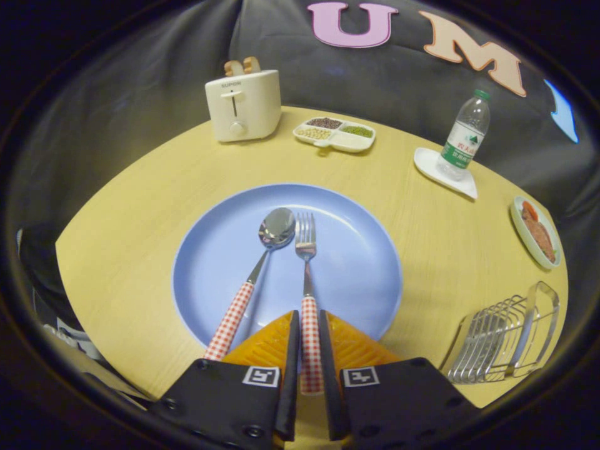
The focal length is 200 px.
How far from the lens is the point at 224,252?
0.205 metres

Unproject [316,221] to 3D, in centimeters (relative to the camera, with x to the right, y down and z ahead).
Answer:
(1.9, -0.5, 23.6)

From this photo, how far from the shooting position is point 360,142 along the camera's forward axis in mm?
369

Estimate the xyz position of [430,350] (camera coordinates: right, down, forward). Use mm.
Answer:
(133, 149, 139)

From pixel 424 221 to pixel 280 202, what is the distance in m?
0.201

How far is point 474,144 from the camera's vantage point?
0.237 metres

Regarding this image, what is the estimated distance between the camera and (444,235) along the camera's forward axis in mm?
234

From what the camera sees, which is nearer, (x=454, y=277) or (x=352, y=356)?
(x=352, y=356)

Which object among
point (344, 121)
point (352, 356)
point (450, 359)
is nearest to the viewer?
point (352, 356)

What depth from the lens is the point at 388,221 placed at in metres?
0.252

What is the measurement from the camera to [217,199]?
28.2 centimetres

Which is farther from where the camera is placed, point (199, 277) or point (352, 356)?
point (199, 277)

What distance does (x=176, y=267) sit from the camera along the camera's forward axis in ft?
0.543

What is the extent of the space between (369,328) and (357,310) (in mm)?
24

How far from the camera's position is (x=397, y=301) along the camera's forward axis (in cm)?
14.7

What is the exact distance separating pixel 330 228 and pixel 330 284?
7.4 cm

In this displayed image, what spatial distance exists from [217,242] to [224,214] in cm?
3.7

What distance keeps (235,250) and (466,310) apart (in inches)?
11.11

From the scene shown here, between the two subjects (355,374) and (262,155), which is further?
(262,155)

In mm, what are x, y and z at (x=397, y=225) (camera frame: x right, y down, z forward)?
(127, 0, 247)

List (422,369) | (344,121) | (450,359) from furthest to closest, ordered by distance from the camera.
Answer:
1. (344,121)
2. (450,359)
3. (422,369)

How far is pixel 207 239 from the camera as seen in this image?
206 mm

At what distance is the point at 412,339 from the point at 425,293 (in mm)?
62
